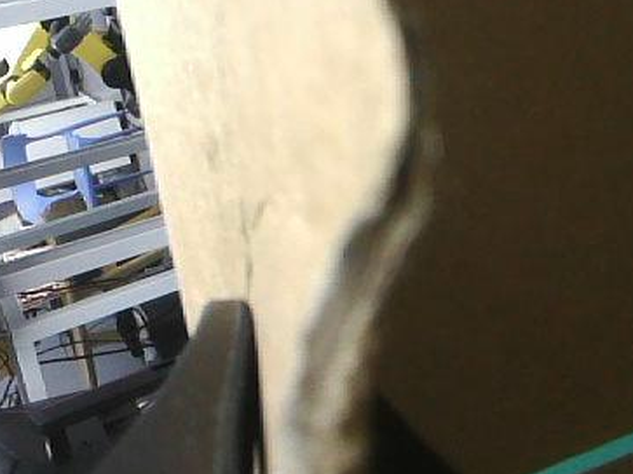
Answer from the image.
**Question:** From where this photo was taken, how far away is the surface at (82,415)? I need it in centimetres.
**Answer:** It's 214.0 centimetres away.

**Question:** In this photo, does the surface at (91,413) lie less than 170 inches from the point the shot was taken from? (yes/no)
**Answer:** yes

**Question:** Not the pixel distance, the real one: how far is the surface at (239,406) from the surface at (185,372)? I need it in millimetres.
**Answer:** It's about 8 millimetres.

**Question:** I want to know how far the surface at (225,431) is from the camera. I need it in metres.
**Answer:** Approximately 0.085 metres.

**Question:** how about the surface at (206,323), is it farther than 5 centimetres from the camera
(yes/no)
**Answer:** yes

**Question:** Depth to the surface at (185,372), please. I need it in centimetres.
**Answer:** 9.5 centimetres from the camera.

